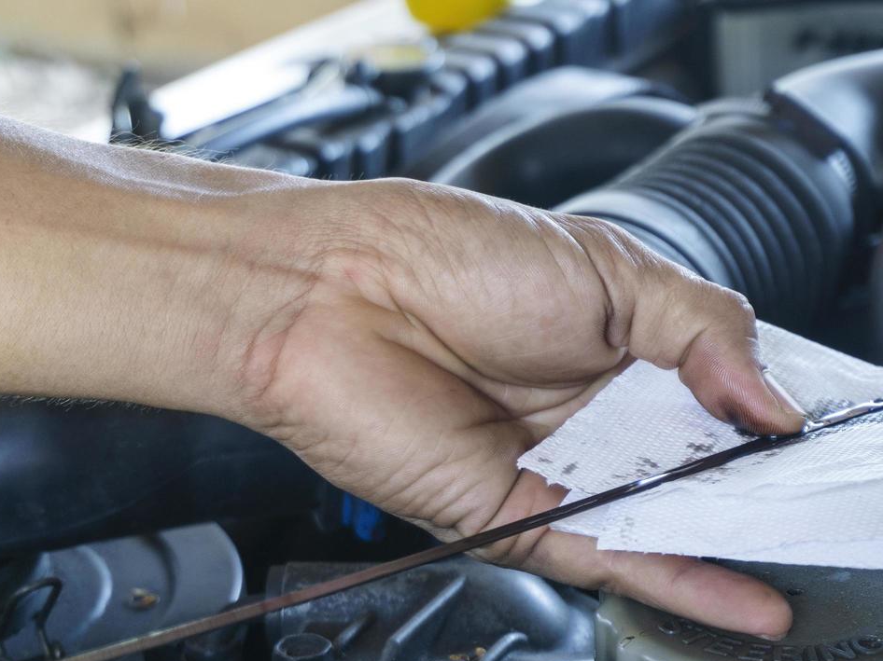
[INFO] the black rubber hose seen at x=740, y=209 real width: 7.0 centimetres
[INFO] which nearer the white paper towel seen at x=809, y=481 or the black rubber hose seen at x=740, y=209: the white paper towel
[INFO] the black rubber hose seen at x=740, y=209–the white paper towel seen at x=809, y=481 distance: 20.3 centimetres
